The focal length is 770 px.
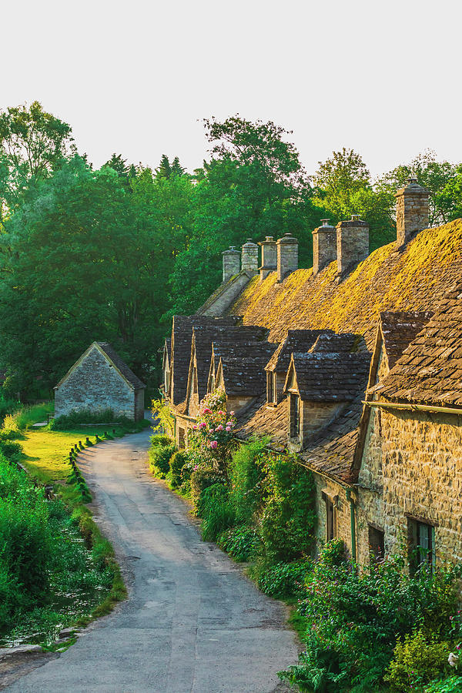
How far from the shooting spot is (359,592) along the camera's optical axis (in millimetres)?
11328

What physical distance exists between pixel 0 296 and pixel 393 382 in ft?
168

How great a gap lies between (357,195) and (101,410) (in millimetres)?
24175

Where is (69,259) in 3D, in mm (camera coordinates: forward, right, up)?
(60156, -12677, 6868)

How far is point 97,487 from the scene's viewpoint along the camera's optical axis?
3170 centimetres

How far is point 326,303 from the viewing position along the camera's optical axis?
987 inches

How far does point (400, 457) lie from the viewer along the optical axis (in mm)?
12203

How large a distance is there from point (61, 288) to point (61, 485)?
97.5 ft

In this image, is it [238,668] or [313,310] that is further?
[313,310]

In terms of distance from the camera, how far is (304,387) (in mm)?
17578

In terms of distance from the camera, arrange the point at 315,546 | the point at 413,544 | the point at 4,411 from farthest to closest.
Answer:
1. the point at 4,411
2. the point at 315,546
3. the point at 413,544

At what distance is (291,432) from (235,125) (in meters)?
42.7

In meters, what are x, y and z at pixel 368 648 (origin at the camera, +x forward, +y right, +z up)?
(10.95, 1.97, -4.32)

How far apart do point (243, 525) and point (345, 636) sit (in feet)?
37.4

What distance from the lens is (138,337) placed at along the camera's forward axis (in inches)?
2464

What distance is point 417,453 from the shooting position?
11547 millimetres

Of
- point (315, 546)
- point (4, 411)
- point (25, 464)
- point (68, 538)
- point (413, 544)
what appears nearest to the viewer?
point (413, 544)

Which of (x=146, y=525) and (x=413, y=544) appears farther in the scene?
(x=146, y=525)

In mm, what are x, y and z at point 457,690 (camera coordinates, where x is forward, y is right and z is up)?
(8719, 2583, -3916)

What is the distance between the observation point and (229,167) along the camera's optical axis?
54812 mm

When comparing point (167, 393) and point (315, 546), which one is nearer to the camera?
point (315, 546)

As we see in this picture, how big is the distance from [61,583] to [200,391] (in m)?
11.5

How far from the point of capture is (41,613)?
17344mm
